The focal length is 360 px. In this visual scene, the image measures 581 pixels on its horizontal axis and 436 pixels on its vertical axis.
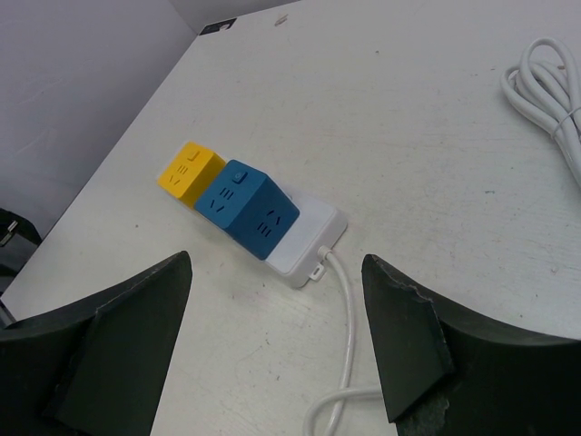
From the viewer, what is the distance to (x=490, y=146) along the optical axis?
0.308 m

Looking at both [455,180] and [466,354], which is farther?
[455,180]

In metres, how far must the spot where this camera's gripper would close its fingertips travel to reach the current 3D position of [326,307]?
0.170

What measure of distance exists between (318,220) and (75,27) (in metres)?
0.664

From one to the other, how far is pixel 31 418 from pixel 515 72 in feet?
1.342

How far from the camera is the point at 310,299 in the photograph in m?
0.317

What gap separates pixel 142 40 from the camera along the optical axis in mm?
760

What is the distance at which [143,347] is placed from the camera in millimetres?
103

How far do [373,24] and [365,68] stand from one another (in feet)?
0.308

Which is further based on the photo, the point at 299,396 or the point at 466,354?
the point at 299,396

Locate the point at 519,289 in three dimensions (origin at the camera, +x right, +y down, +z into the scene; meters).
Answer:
(0.157, 0.045, 0.242)

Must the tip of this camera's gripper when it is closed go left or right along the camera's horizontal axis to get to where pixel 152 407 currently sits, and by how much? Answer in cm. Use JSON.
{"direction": "left", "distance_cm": 3.7}

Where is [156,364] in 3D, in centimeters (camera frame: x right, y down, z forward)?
(-4.3, 4.5, 11.2)

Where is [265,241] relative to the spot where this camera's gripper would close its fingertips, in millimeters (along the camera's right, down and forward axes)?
(-16, -1, 168)

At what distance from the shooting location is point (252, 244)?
1.016ft

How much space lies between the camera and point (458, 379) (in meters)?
0.065

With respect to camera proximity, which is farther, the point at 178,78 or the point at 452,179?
the point at 178,78

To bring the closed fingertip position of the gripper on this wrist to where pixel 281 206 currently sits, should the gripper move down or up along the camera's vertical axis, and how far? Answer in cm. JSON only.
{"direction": "up", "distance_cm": 3.1}

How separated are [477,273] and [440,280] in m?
0.026

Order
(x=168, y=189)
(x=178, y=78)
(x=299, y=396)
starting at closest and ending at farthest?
1. (x=299, y=396)
2. (x=168, y=189)
3. (x=178, y=78)

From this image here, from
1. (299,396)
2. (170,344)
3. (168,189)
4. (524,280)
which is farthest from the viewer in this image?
(168,189)

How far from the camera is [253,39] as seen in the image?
654 mm

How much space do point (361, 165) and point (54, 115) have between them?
0.620 m

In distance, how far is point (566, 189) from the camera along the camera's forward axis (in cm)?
26.0

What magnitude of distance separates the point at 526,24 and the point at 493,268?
27.3 centimetres

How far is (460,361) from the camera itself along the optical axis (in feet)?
0.212

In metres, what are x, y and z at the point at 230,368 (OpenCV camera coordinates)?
(-0.055, 0.131, 0.321)
